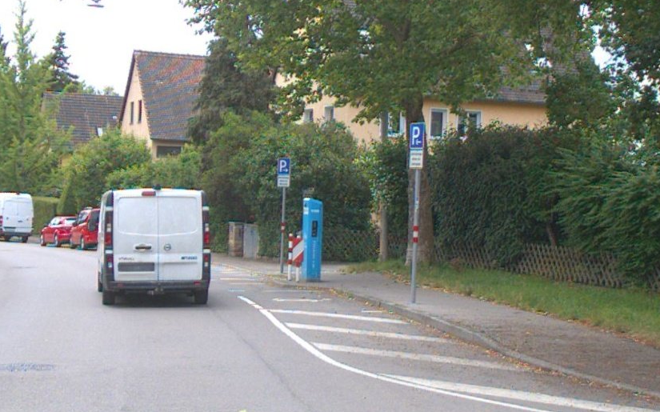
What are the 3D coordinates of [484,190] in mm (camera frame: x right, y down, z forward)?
(3709, -351, 31355)

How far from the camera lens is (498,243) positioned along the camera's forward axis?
1229 inches

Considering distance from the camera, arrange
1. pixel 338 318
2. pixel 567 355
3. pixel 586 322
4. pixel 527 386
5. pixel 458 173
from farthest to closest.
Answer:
pixel 458 173
pixel 338 318
pixel 586 322
pixel 567 355
pixel 527 386

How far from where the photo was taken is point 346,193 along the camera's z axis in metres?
42.8

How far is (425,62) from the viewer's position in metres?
29.3

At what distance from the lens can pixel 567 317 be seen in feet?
64.6

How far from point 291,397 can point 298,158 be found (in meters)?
31.1

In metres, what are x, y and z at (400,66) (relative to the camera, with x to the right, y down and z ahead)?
(1.56, -2.96, 28.82)

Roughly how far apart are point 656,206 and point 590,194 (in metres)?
2.26

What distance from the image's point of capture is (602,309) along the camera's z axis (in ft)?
65.9

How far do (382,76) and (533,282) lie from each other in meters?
6.94

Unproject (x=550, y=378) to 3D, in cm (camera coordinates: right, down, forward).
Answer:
(225, 168, 1342)

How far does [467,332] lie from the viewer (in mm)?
17432

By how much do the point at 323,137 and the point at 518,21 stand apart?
26099 millimetres

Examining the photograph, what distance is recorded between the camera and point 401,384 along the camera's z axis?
12.4 m

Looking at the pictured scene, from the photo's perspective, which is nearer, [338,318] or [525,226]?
[338,318]

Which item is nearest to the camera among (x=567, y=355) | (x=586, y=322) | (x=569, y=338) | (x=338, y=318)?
(x=567, y=355)

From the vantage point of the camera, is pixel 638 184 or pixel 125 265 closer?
pixel 125 265

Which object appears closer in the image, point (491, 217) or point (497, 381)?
point (497, 381)

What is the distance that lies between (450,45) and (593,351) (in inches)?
632

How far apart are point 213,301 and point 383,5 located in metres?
9.20

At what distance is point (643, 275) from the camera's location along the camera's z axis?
26.7 meters

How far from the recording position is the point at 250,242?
46375mm
